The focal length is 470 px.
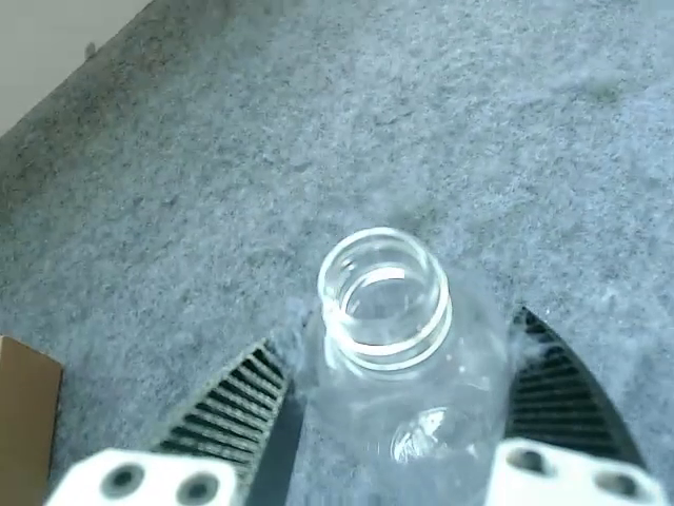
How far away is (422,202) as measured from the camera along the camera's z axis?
24.9 centimetres

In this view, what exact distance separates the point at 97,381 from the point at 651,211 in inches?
11.04

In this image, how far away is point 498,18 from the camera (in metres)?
0.304

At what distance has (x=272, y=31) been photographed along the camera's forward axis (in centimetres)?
36.5

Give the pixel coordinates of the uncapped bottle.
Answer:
(384,317)

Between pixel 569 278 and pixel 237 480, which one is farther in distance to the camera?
pixel 569 278

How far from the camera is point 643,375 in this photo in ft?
0.595

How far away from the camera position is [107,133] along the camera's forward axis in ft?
1.167

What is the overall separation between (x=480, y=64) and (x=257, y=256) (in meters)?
0.176

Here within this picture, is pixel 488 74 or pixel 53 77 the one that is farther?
pixel 53 77

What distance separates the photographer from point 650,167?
0.224 m

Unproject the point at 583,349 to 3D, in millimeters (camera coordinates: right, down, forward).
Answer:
(99, 39, 192)

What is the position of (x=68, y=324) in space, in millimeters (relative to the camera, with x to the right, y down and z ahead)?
(-153, 42, 273)

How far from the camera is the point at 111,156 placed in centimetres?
34.2

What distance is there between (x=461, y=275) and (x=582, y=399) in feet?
0.439

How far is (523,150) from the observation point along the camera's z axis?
0.815 feet
